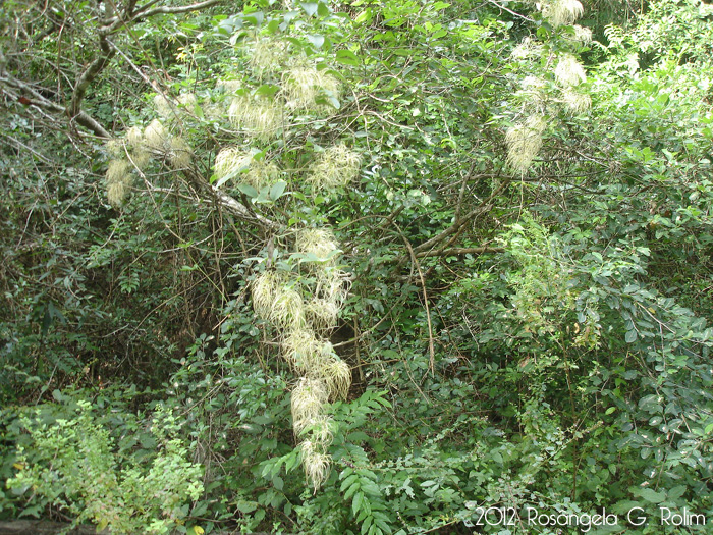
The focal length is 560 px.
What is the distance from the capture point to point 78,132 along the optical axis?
2.87 meters

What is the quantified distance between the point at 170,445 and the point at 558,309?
68.1 inches

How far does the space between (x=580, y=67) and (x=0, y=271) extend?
288 centimetres

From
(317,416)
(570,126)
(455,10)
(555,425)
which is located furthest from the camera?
(455,10)

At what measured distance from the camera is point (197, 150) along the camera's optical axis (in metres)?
3.04

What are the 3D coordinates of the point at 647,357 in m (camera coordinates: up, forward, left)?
(-0.38, 2.42, -1.25)

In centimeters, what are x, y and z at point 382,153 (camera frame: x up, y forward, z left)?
(53, 262, -12)

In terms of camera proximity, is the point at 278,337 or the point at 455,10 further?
the point at 455,10

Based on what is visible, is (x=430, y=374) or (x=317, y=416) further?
(x=430, y=374)

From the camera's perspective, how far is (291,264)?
2.08 m

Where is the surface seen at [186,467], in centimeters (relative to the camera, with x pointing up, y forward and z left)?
(-82, 233, 70)

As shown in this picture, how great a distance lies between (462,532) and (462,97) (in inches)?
81.5

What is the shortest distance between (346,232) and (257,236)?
1.63 feet

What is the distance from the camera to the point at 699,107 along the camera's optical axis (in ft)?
9.81

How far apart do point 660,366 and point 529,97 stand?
1.30 m

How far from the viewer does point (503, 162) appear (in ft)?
9.80

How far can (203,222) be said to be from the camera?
133 inches

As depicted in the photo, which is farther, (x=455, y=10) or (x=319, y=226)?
(x=455, y=10)

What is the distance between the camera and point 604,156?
2.88 m

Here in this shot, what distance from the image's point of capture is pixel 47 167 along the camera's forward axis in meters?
3.20

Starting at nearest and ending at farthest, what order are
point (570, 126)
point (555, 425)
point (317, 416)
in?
1. point (317, 416)
2. point (555, 425)
3. point (570, 126)

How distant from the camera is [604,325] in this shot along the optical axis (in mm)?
2564

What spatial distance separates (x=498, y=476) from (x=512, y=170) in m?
1.42
